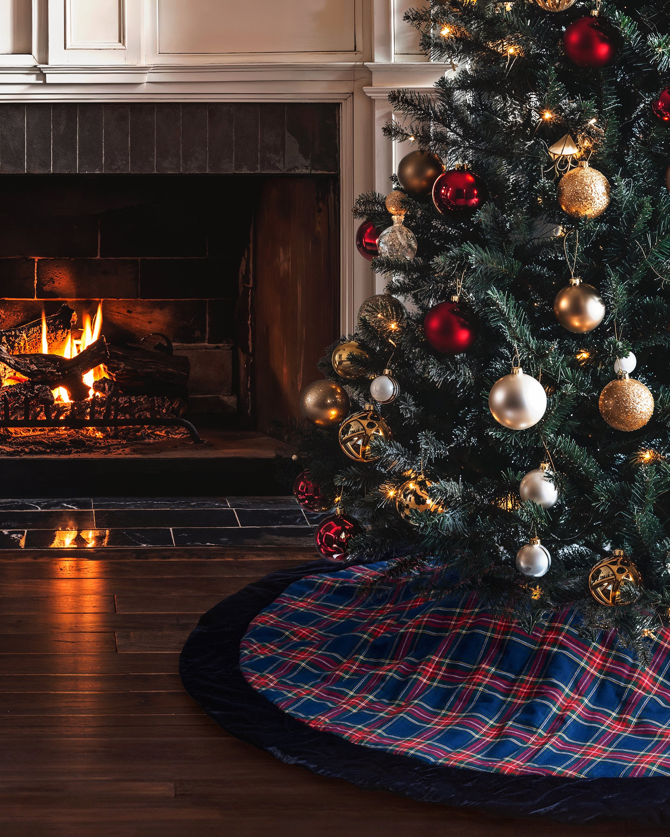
Planning a pinch grasp: is the gold ornament at (626,403) narrower than the 0.2 metres finger gap? Yes or no? Answer: Yes
Not the length, the width: how wide is the firewood at (146,367), in m? Answer: 0.1 metres
How long would a straight line from the red ornament at (590,42) to the gold ornament at (626,403) be, in m? Answer: 0.5 metres
camera to the red ornament at (590,42) distance pls
Use m. Answer: 1.9 metres
